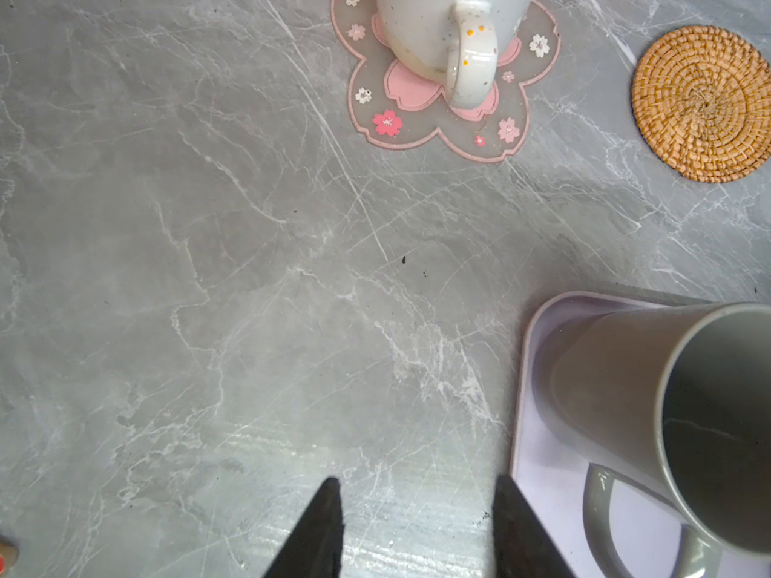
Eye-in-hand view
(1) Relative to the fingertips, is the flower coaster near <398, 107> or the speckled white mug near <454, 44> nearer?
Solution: The speckled white mug
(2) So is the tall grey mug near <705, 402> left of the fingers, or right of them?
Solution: Right
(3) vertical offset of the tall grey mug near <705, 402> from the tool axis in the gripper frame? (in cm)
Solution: Down 6.3 cm
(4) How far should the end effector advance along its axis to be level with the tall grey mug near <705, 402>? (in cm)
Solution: 9.5 cm
